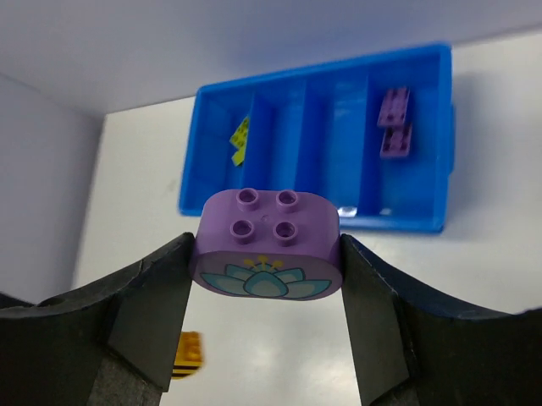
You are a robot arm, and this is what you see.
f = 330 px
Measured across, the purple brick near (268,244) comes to 6 centimeters.
